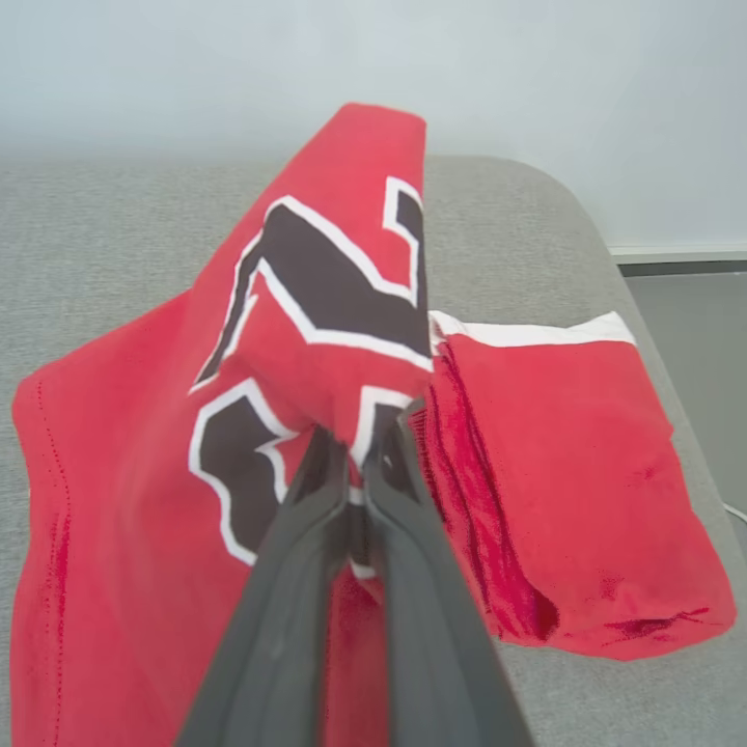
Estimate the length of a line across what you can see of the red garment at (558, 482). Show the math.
Actual size ~ 16.2 cm
Opposite edges: (500, 324), (625, 659)
Size in pixels = sqrt((625 - 500)**2 + (659 - 324)**2) = 358 px
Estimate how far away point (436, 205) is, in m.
0.345
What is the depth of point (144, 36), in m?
0.376
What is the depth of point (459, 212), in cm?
34.7
